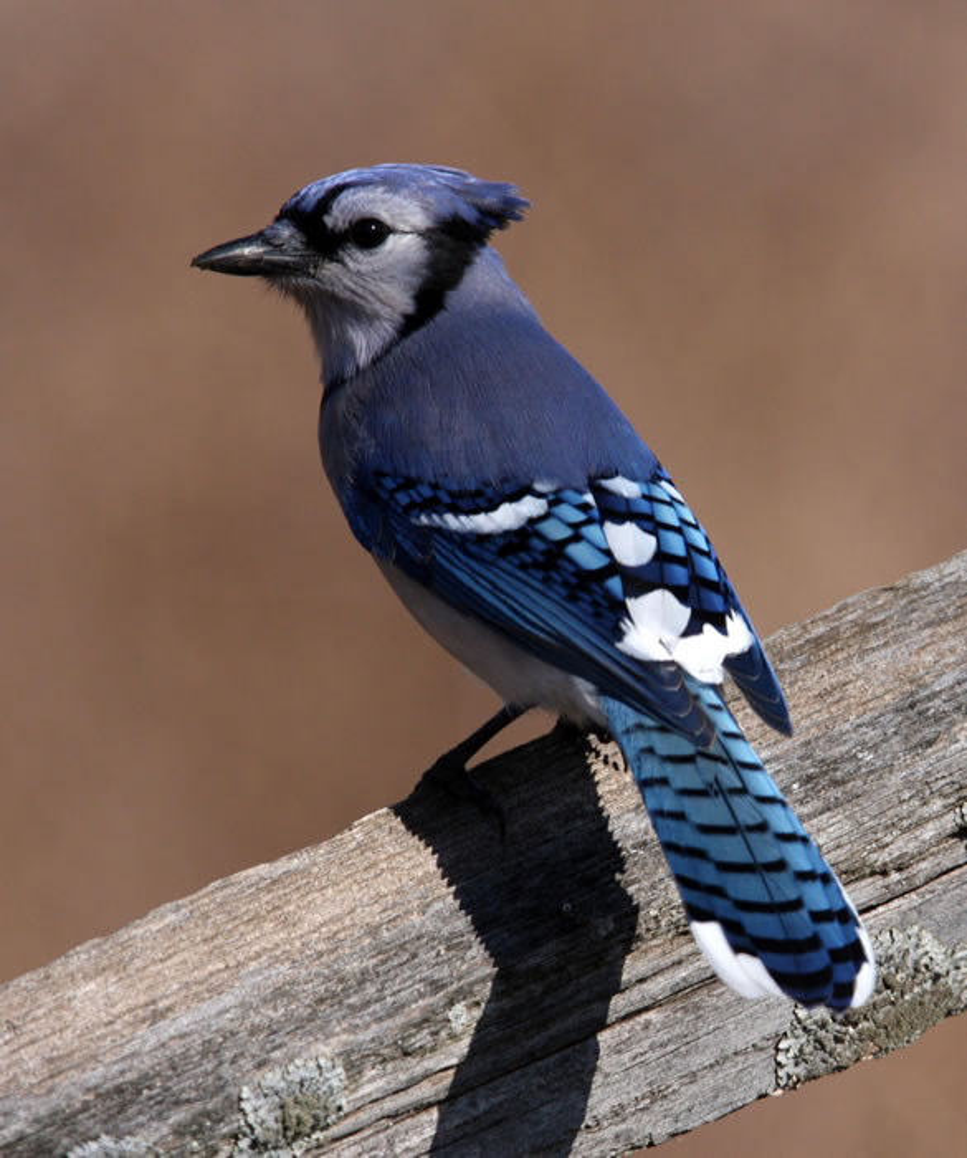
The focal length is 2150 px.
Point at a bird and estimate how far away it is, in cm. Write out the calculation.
Position in the image: (549, 548)
Edges: (318, 184), (847, 1004)
Size in the image = √((847 - 318)² + (1004 - 184)²) = 976 px
Physical size ≈ 21.8 cm
Distance = focal length × physical size / size in the image = 2150 × 21.8 / 976 = 48.0 cm
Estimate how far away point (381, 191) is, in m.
0.531
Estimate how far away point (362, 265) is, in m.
0.554
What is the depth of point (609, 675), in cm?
43.3
